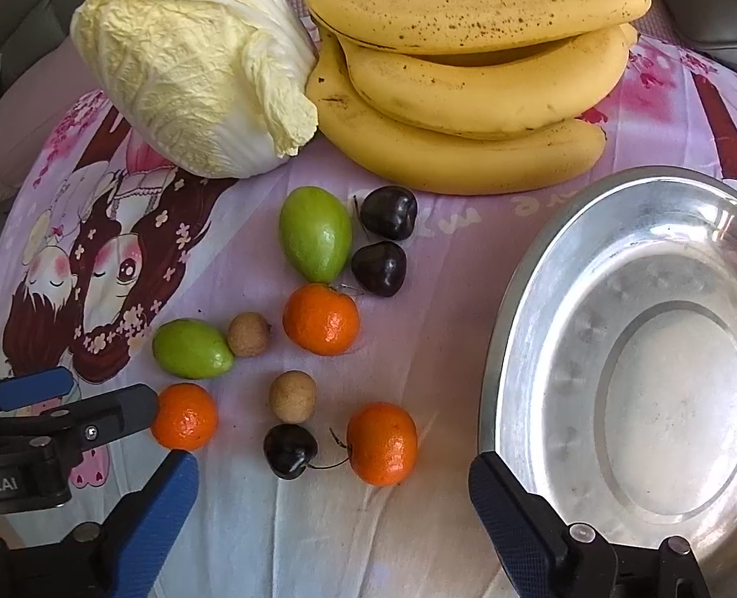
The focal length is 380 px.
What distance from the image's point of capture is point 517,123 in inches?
6.26

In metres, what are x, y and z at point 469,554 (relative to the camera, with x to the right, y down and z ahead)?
(0.053, 0.121, 0.149)

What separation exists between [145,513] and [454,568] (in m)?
0.150

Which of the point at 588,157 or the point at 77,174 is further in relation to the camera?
the point at 77,174

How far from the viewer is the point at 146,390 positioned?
0.440 feet

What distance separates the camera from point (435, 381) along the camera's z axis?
0.181m

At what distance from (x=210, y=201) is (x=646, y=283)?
0.281 meters

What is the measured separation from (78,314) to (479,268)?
12.71 inches

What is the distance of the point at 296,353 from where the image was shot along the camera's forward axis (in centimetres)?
20.3

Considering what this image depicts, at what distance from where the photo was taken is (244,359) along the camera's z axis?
210 mm

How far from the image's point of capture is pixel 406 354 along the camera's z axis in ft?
0.618

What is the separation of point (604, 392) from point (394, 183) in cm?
15.9

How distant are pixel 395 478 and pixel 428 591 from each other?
0.068 metres

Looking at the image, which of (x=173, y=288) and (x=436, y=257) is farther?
(x=173, y=288)

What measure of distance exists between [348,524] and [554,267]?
0.159m

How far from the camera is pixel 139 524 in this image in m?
0.062

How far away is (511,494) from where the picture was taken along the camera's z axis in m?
0.081

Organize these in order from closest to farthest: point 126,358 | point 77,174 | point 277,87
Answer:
point 277,87 → point 126,358 → point 77,174

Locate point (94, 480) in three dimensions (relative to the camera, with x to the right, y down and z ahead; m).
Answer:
(-0.211, 0.135, 0.213)

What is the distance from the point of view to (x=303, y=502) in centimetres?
17.7

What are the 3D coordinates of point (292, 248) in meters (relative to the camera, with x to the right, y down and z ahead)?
(-0.038, -0.026, 0.191)

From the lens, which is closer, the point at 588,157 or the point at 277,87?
the point at 277,87

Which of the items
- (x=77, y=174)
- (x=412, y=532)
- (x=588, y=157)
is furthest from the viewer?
(x=77, y=174)
